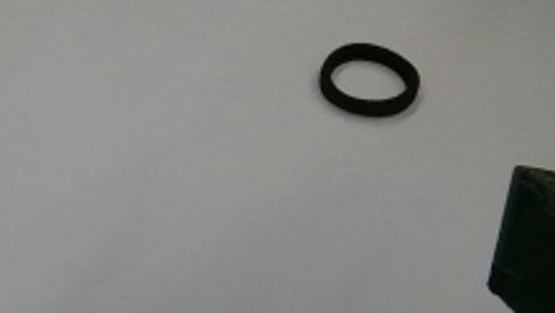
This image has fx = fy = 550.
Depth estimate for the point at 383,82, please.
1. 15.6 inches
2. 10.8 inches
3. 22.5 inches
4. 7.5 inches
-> 2
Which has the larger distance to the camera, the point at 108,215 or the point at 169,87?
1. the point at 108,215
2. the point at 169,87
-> 2
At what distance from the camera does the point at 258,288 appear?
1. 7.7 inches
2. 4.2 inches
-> 1
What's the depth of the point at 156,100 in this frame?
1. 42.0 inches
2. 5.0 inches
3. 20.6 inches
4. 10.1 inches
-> 4
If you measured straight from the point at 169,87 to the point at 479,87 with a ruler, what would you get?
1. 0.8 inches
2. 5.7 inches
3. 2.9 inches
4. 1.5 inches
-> 2
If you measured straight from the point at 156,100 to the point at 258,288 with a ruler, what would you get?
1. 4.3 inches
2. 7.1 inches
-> 1
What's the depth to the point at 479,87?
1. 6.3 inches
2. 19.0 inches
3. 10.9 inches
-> 3
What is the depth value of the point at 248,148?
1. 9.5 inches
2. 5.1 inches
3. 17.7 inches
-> 1
